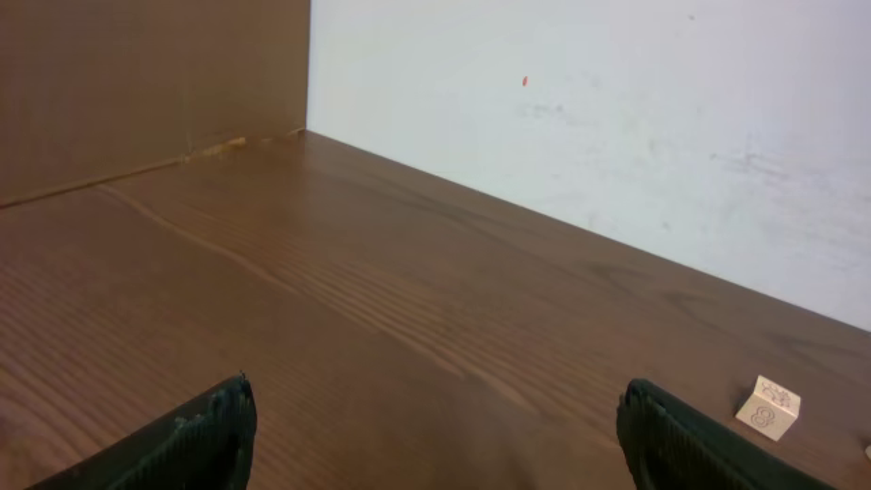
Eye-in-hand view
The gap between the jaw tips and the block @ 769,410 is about 36 centimetres.
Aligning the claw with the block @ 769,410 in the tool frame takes 25 centimetres right and 19 centimetres down.
